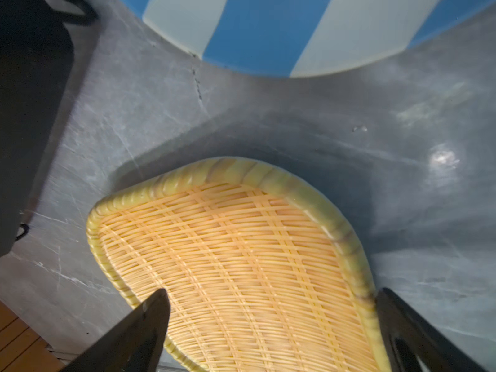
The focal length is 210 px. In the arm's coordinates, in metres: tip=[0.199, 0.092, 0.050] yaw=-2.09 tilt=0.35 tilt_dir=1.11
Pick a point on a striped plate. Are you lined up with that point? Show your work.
Striped plate: pixel (267, 37)
Spot straight below the gripper: (284, 258)
Offset right in the picture ≈ -0.012 m
Offset up in the picture ≈ 0.096 m
Picture right, in the arm's axes = (cos(yaw), sin(yaw)) = (cos(-2.09), sin(-2.09)) = (-0.496, -0.868)
Picture up, in the arm's axes = (-sin(yaw), cos(yaw)) = (0.868, -0.496)
Move = offset right × picture right + offset up × picture up = -0.012 × (-0.496, -0.868) + 0.096 × (0.868, -0.496) = (0.089, -0.037) m
New position = tip + move = (0.199, 0.092) + (0.089, -0.037) = (0.288, 0.055) m
Length of the move = √(0.089² + (-0.037)²) = 0.096 m
Lined up (within 0.02 m)? 0.096 ≥ 0.02, so no
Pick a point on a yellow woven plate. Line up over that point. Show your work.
Yellow woven plate: pixel (224, 231)
Spot straight below the gripper: (284, 258)
Offset right in the picture ≈ -0.036 m
Offset up in the picture ≈ 0.008 m
Picture right, in the arm's axes = (cos(yaw), sin(yaw)) = (cos(-2.09), sin(-2.09)) = (-0.496, -0.868)
Picture up, in the arm's axes = (-sin(yaw), cos(yaw)) = (0.868, -0.496)
Move = offset right × picture right + offset up × picture up = -0.036 × (-0.496, -0.868) + 0.008 × (0.868, -0.496) = (0.025, 0.027) m
New position = tip + move = (0.199, 0.092) + (0.025, 0.027) = (0.224, 0.119) m
Length of the move = √(0.025² + 0.027²) = 0.037 m
Lined up before moving (within 0.02 m)? 0.037 ≥ 0.02, so no
